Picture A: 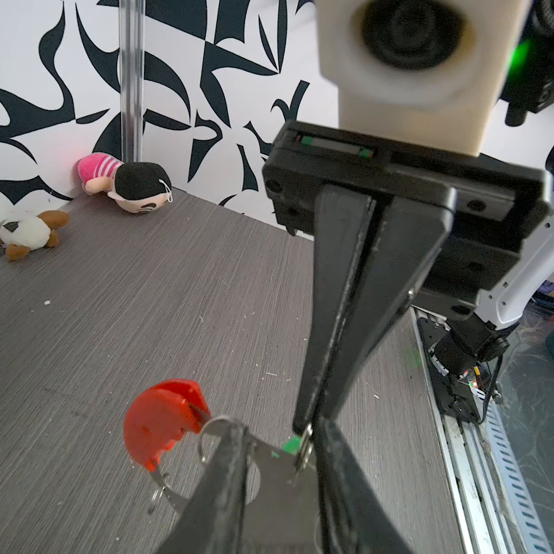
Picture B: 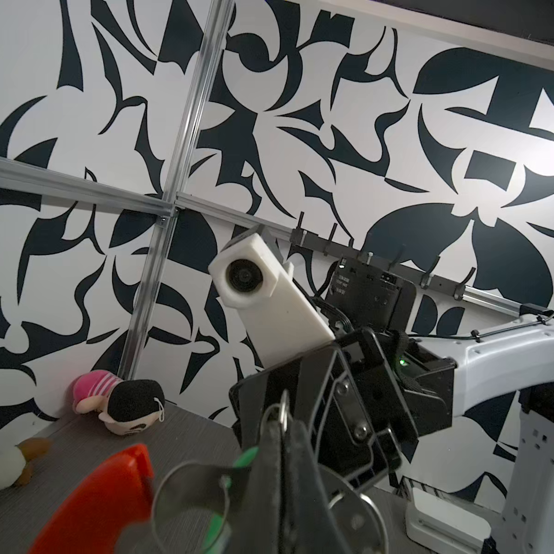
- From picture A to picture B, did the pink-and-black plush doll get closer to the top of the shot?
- No.
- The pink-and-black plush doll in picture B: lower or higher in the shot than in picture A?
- Lower.
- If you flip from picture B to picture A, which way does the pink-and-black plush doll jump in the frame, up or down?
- Up.
